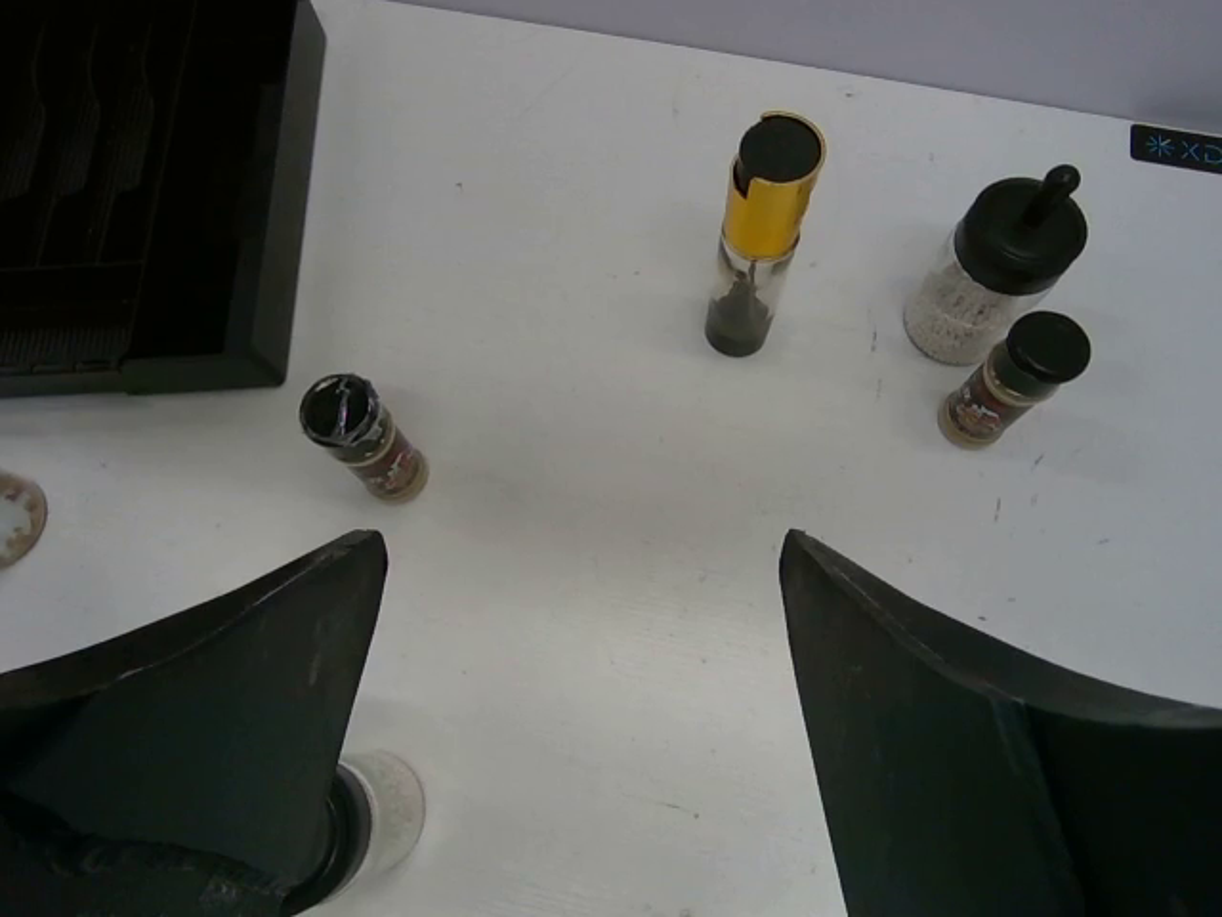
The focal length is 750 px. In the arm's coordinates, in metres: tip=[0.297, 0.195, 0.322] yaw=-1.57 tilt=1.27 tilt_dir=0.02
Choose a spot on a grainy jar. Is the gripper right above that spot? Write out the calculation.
Grainy jar: pixel (1020, 237)
Spot straight below the gripper: (631, 695)
Offset right in the image: about 0.212 m
Offset up in the image: about 0.224 m
Image right, in the arm's axes = (cos(yaw), sin(yaw)) = (cos(-1.57), sin(-1.57)) = (0.001, -1.000)
Image up, in the arm's axes = (-sin(yaw), cos(yaw)) = (1.000, 0.001)
Move = offset right * image right + offset up * image up = 0.212 * (0.001, -1.000) + 0.224 * (1.000, 0.001) = (0.224, -0.212) m
Goal = tip + move = (0.297, 0.195) + (0.224, -0.212) = (0.521, -0.017) m
Distance to move = sqrt(0.224^2 + (-0.212)^2) = 0.308 m
Lined up (within 0.02 m)? 0.308 >= 0.02, so no
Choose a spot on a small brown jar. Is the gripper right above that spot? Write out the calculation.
Small brown jar: pixel (1041, 354)
Spot straight below the gripper: (631, 695)
Offset right in the image: about 0.213 m
Offset up in the image: about 0.157 m
Image right, in the arm's axes = (cos(yaw), sin(yaw)) = (cos(-1.57), sin(-1.57)) = (0.001, -1.000)
Image up, in the arm's axes = (-sin(yaw), cos(yaw)) = (1.000, 0.001)
Move = offset right * image right + offset up * image up = 0.213 * (0.001, -1.000) + 0.157 * (1.000, 0.001) = (0.157, -0.213) m
Goal = tip + move = (0.297, 0.195) + (0.157, -0.213) = (0.454, -0.018) m
Distance to move = sqrt(0.157^2 + (-0.213)^2) = 0.265 m
Lined up (within 0.02 m)? 0.265 >= 0.02, so no
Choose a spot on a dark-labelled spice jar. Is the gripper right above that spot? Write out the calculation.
Dark-labelled spice jar: pixel (346, 419)
Spot straight below the gripper: (631, 695)
Offset right in the image: about -0.140 m
Offset up in the image: about 0.123 m
Image right, in the arm's axes = (cos(yaw), sin(yaw)) = (cos(-1.57), sin(-1.57)) = (0.001, -1.000)
Image up, in the arm's axes = (-sin(yaw), cos(yaw)) = (1.000, 0.001)
Move = offset right * image right + offset up * image up = -0.140 * (0.001, -1.000) + 0.123 * (1.000, 0.001) = (0.123, 0.140) m
Goal = tip + move = (0.297, 0.195) + (0.123, 0.140) = (0.420, 0.335) m
Distance to move = sqrt(0.123^2 + 0.140^2) = 0.186 m
Lined up (within 0.02 m)? 0.186 >= 0.02, so no
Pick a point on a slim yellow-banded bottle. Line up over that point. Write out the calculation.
Slim yellow-banded bottle: pixel (783, 151)
Spot straight below the gripper: (631, 695)
Offset right in the image: about 0.077 m
Offset up in the image: about 0.225 m
Image right, in the arm's axes = (cos(yaw), sin(yaw)) = (cos(-1.57), sin(-1.57)) = (0.001, -1.000)
Image up, in the arm's axes = (-sin(yaw), cos(yaw)) = (1.000, 0.001)
Move = offset right * image right + offset up * image up = 0.077 * (0.001, -1.000) + 0.225 * (1.000, 0.001) = (0.225, -0.077) m
Goal = tip + move = (0.297, 0.195) + (0.225, -0.077) = (0.522, 0.118) m
Distance to move = sqrt(0.225^2 + (-0.077)^2) = 0.238 m
Lined up before the move (within 0.02 m)? 0.238 >= 0.02, so no
